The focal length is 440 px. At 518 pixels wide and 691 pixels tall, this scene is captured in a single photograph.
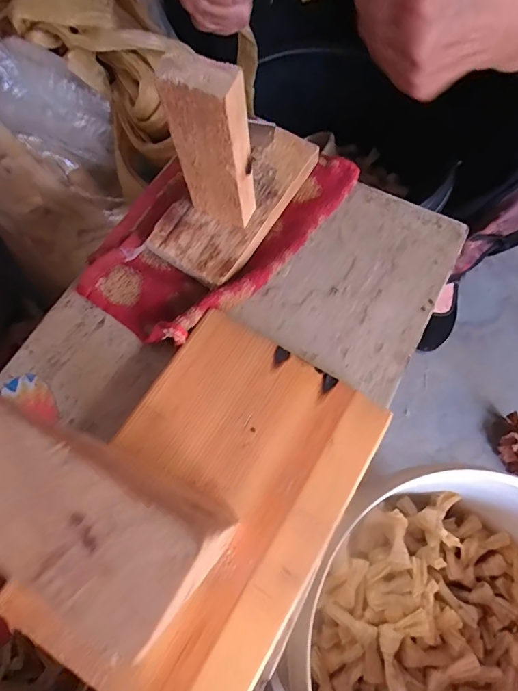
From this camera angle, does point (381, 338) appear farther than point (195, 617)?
Yes

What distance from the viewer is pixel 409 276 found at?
335 millimetres

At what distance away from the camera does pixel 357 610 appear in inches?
16.89

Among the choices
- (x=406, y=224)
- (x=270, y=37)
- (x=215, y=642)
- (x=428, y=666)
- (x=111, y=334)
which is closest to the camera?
(x=215, y=642)

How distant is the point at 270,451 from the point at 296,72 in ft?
1.789

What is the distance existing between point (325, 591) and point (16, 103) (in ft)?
1.985

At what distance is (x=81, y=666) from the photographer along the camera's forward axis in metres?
0.225

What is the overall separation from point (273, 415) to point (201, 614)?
115 mm

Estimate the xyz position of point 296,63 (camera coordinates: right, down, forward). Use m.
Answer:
(0.050, -0.377, 0.582)

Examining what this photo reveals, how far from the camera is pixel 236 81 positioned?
0.219 meters

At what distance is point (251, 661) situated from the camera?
0.226 m

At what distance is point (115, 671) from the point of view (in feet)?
0.739

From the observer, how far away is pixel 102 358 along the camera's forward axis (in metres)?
0.312

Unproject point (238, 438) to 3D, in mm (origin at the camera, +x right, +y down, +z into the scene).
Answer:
(-13, 57, 268)

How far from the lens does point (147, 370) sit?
312 mm

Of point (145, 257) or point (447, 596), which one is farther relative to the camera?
point (447, 596)

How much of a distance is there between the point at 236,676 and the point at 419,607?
0.828 feet

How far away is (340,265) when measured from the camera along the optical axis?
0.341 metres

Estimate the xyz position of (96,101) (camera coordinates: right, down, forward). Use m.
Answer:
(-0.181, -0.272, 0.486)

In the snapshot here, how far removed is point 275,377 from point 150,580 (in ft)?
0.447

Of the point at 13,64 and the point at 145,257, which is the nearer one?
the point at 145,257

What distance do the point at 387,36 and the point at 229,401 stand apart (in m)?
0.255

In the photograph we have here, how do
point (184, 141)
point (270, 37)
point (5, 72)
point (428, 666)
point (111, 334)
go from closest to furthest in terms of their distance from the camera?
point (184, 141), point (111, 334), point (428, 666), point (5, 72), point (270, 37)
